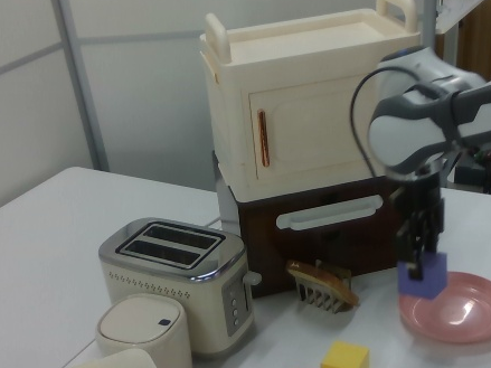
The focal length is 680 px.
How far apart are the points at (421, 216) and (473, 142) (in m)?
0.283
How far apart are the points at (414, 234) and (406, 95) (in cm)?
26.3
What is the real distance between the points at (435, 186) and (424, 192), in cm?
2.2
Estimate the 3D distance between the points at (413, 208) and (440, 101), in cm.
26.0
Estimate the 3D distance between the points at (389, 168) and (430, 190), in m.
0.069
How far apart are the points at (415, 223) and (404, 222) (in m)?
0.017
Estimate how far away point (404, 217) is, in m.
1.048
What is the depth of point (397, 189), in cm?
103.4
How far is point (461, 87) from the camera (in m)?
0.884
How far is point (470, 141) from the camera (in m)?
0.787
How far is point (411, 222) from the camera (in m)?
1.042
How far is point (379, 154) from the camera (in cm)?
89.0
